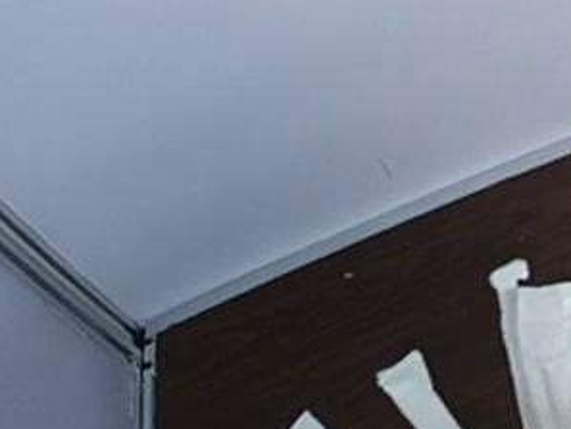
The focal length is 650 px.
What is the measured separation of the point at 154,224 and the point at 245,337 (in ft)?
0.427

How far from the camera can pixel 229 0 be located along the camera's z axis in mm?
453

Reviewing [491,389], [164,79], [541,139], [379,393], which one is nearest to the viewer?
[491,389]

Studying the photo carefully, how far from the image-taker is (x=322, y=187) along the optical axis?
56.6cm

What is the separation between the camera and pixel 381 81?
1.652ft

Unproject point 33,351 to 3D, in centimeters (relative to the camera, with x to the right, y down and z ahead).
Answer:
(-22.3, 11.0, 53.1)

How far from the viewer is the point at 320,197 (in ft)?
1.879

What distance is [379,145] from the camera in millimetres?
541

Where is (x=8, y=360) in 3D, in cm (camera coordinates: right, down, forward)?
(-23.3, 11.1, 49.7)

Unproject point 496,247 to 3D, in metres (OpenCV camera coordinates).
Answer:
(0.163, 0.024, 0.483)

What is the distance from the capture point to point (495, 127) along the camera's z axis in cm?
53.6

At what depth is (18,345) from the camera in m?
0.516

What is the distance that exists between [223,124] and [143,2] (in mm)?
120

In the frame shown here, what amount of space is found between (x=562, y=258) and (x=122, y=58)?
0.361 metres

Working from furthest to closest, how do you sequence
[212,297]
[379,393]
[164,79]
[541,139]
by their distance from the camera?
[212,297] → [541,139] → [164,79] → [379,393]

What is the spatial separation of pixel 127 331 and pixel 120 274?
0.229 feet

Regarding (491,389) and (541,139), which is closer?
(491,389)

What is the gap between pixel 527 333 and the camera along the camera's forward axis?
18.1 centimetres

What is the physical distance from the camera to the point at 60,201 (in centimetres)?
55.0

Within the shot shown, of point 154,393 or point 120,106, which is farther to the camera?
point 154,393

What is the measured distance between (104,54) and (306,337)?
27.3 centimetres

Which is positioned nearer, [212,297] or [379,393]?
[379,393]

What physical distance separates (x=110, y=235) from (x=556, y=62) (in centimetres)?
41.4
